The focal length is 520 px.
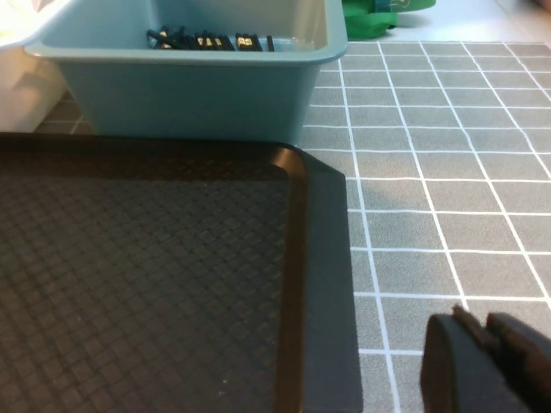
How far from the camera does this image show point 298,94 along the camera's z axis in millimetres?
381

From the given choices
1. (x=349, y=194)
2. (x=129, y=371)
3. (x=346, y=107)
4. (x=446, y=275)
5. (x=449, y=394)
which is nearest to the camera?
(x=449, y=394)

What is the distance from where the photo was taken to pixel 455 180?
39.6cm

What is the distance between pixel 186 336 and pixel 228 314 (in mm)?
26

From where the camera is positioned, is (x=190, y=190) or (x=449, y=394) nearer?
(x=449, y=394)

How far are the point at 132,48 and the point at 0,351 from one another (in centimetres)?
37.0

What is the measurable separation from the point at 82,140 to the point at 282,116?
161mm

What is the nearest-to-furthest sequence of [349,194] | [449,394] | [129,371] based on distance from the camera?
1. [449,394]
2. [129,371]
3. [349,194]

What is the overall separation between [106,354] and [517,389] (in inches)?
8.86

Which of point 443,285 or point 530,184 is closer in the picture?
point 443,285

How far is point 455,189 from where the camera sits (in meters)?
0.39

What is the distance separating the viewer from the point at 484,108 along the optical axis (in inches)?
19.17

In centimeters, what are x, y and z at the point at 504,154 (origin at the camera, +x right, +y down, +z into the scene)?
(18.6, -4.3, 42.4)

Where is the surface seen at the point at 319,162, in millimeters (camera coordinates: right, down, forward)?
(32, -31, 370)

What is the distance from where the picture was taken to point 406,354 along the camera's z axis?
0.27 metres

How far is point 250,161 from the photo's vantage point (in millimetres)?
411

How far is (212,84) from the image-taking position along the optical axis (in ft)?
1.23

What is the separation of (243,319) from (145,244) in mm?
92

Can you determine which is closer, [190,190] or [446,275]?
[446,275]

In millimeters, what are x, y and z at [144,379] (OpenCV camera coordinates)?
(-65, 86, 258)

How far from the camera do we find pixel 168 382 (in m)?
0.26

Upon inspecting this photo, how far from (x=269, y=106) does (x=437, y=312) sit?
192 mm

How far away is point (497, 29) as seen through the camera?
25.67 inches
